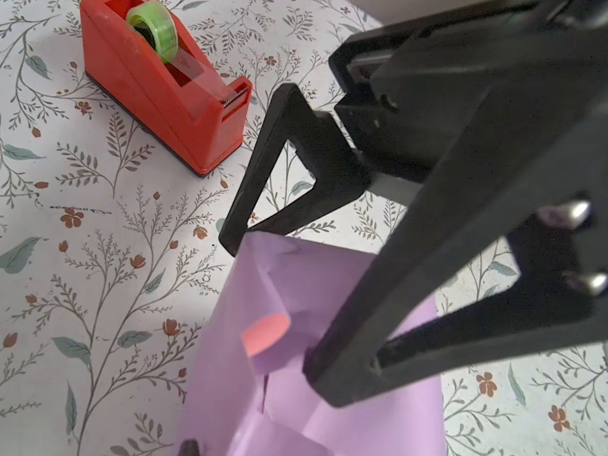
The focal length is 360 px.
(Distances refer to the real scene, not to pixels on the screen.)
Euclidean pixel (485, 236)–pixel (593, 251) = 0.023 meters
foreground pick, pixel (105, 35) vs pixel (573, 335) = pixel (573, 335)
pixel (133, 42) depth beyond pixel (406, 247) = 0.169 meters
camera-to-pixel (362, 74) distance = 0.166 meters
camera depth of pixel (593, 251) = 0.093 meters
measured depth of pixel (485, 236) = 0.086 meters
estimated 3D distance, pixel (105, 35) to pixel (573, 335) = 0.319 meters
